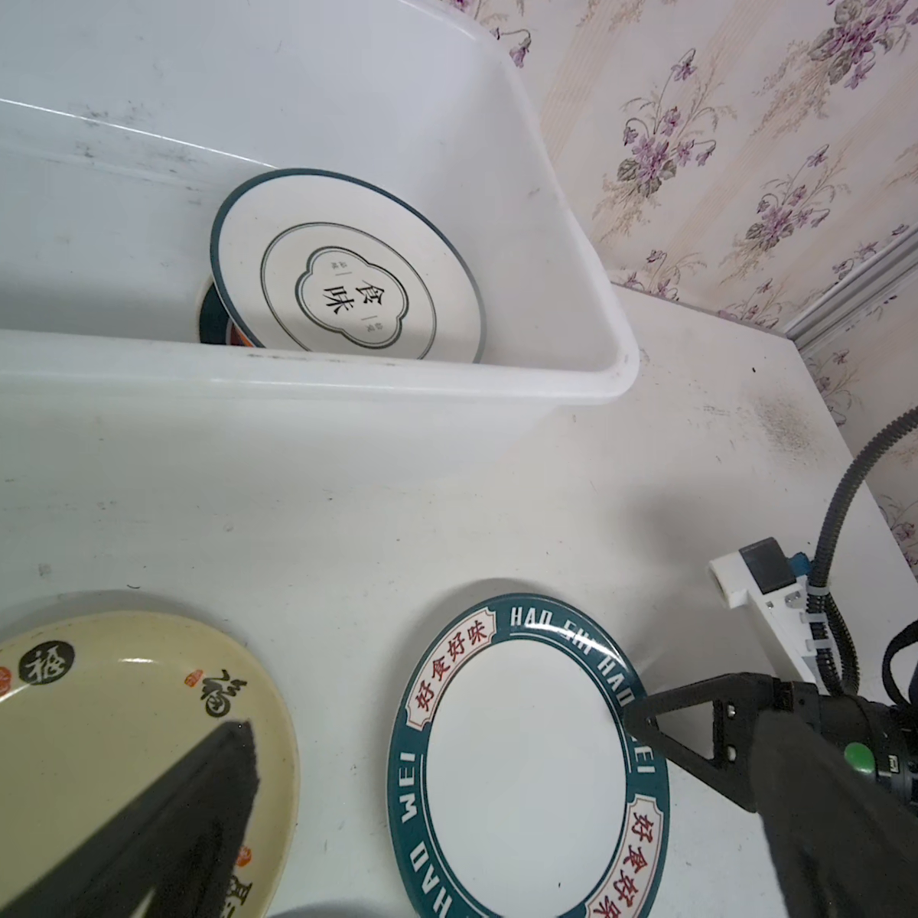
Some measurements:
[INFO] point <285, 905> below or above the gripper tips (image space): below
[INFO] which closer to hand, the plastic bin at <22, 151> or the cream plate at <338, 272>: the cream plate
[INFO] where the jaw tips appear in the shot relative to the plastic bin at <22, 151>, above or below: below
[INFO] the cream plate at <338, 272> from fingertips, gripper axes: left: 116 mm, up: 33 mm, forward: 301 mm
